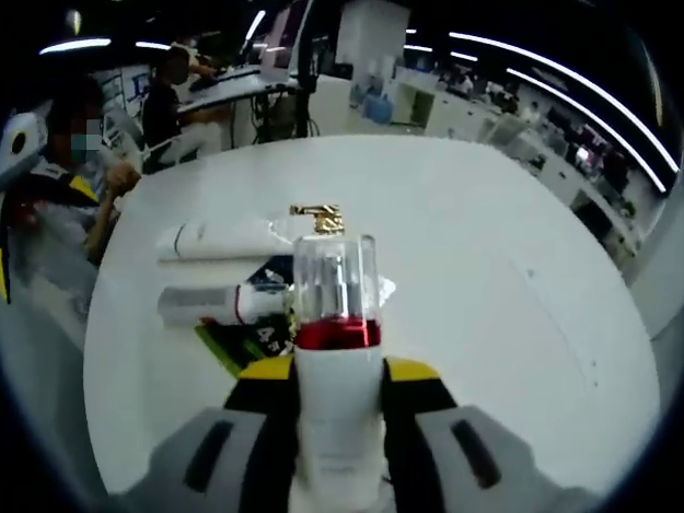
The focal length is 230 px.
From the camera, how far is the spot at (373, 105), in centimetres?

284.6

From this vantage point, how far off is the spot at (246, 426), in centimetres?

4.9

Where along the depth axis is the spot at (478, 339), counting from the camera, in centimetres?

18.8

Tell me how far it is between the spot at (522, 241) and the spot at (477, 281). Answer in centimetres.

17.1

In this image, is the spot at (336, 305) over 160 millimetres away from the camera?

nope

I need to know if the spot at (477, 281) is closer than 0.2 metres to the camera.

nope

